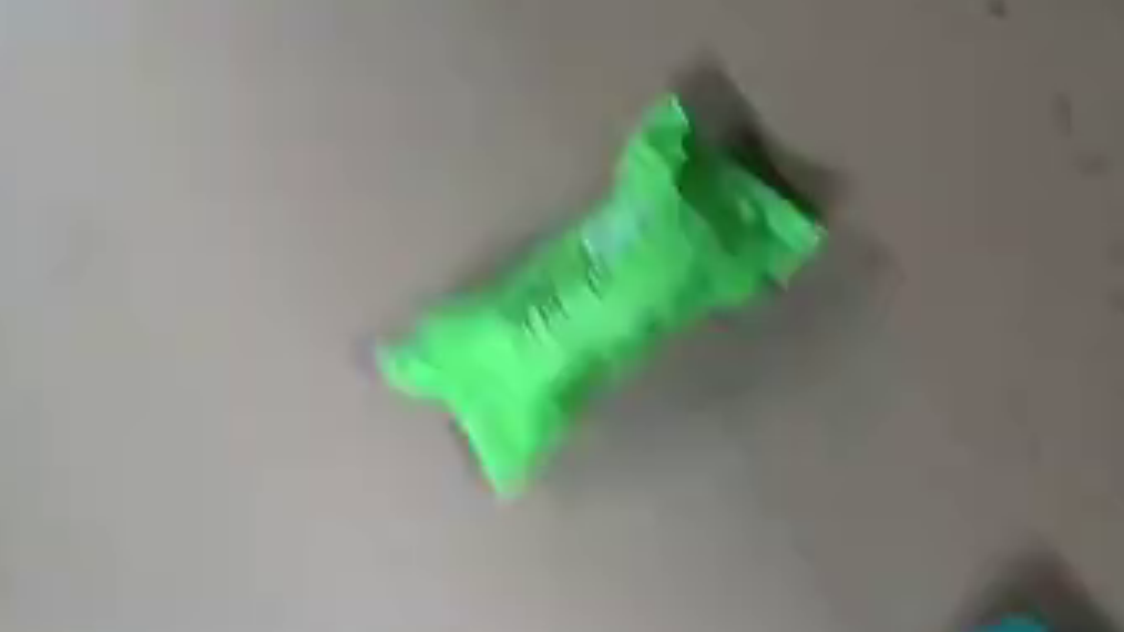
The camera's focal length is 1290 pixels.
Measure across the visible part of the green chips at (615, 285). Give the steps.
Actual size: about 12.4 cm
Edges: (455, 430), (762, 154)
Size in pixels = sqrt((762 - 455)^2 + (430 - 154)^2) = 413 px
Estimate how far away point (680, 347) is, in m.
0.399
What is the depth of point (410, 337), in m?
0.405
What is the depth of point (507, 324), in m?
0.361
